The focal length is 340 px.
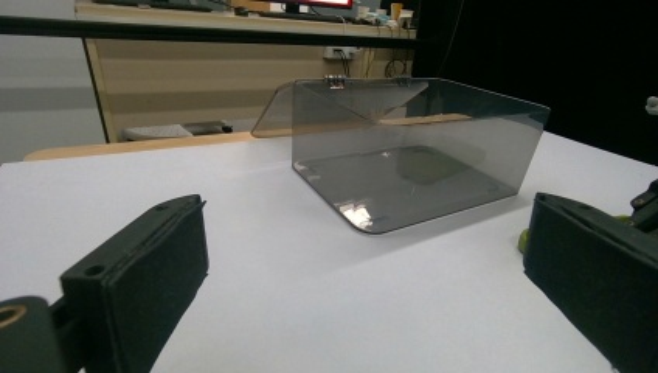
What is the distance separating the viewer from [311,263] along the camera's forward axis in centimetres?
25.2

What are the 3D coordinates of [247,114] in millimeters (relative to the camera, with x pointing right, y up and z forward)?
(-374, 330, 1534)

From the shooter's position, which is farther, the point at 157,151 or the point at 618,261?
the point at 157,151

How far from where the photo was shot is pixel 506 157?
0.334 m

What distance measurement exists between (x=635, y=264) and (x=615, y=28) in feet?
4.212

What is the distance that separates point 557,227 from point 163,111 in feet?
4.888

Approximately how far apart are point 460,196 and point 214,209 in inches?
9.10

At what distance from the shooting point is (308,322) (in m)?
0.204

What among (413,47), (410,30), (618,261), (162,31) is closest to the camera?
(618,261)

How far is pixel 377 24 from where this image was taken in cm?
169.6

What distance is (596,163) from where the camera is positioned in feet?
1.630

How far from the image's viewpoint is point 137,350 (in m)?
0.062

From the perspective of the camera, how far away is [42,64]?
1.072 meters

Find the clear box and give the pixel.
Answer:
(419, 156)

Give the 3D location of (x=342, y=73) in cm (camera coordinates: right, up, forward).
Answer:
(6.2, 55.5, 165.5)

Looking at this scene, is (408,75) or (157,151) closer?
(157,151)

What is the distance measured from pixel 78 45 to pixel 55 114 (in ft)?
0.807

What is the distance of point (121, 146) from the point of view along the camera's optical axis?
17.65 inches
